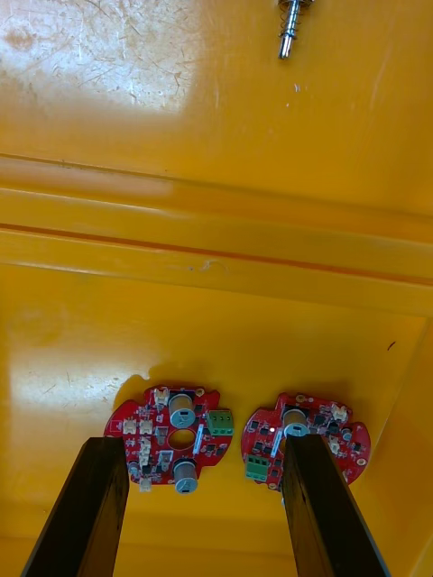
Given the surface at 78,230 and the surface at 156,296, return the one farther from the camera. The surface at 156,296
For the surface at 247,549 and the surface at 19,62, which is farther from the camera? The surface at 247,549
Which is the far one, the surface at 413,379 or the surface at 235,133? The surface at 413,379
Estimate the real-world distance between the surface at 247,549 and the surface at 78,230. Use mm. Approximately 321 mm
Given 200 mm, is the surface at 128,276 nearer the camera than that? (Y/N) Y
